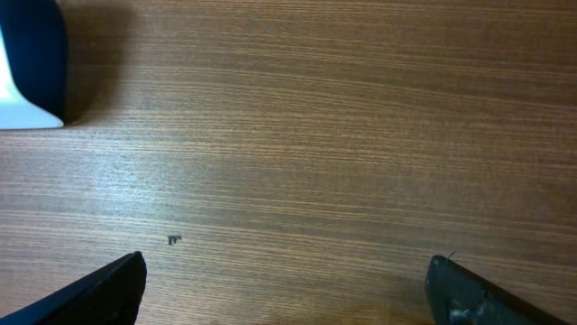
image from the wrist: is it up or down to get on the white barcode scanner up
If I wanted my jaws lined up with the white barcode scanner, how far would I slide sideways? 191 mm left
Estimate the camera's range to the white barcode scanner. 218 mm
